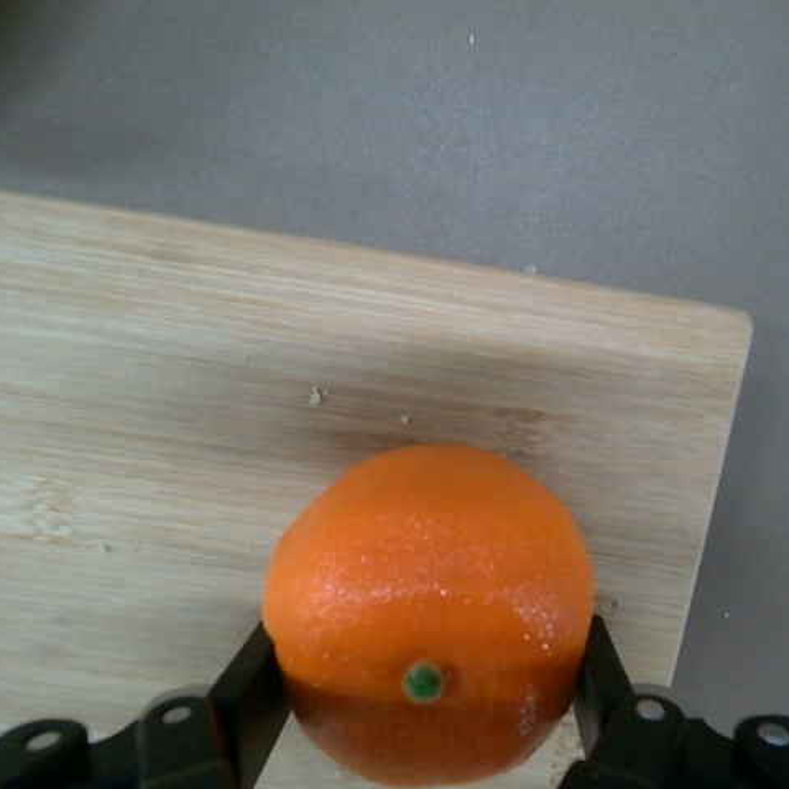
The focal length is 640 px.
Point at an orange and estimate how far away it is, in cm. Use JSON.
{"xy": [428, 599], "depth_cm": 11.9}
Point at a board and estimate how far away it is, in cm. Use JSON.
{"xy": [161, 382], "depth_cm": 16.5}
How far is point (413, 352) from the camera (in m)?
0.166
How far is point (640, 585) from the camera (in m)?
0.179
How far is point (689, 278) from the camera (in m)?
0.178
